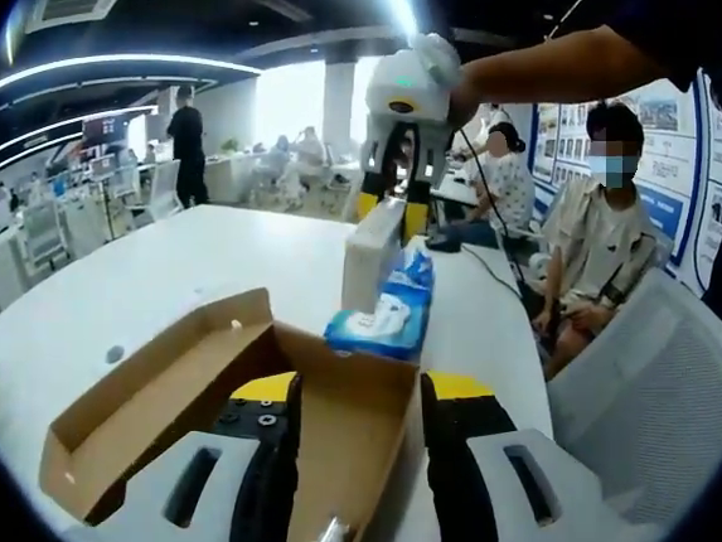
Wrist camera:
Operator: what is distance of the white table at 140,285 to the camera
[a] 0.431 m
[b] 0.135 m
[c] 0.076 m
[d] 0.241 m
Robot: a
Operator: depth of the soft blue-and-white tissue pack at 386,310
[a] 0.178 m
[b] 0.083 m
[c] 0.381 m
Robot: c
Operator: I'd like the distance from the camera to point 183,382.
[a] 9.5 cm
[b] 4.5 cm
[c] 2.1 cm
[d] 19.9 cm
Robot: d
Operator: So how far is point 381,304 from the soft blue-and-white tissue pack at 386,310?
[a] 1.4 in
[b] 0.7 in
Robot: b
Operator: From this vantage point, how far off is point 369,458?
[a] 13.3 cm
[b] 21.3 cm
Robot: b
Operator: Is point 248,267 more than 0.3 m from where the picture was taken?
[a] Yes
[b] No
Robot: a
